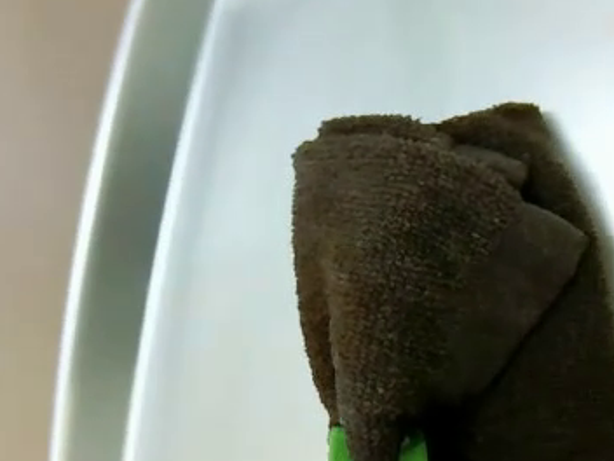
Is it the tray at 129,299 or the cloth at 459,283 that's farther from the camera? tray
Okay, point 443,201 versus point 7,295: which one's closer to the camera? point 443,201
how much behind point 515,442 is point 18,152
In millimetres, please. Roughly is fine. Digits only. 178
Please determine how far apart point 7,295 and the cloth at 459,283 are. In millimetres, please. Roughly is fine. Digits only. 252
Taking 520 mm as the threshold, is point 136,206 beyond it from the camera? True or false? false
From the camera, how far is point 318,423? In millimetres, please. Roughly is fine. Digits only. 186
Determine the distance from point 443,201 to the tray at 129,299. In millimetres, please. Roughly is fine. Digits only. 142
What's the depth to point 30,147? In millimetres, please. Roughly is fine. Digits only. 297
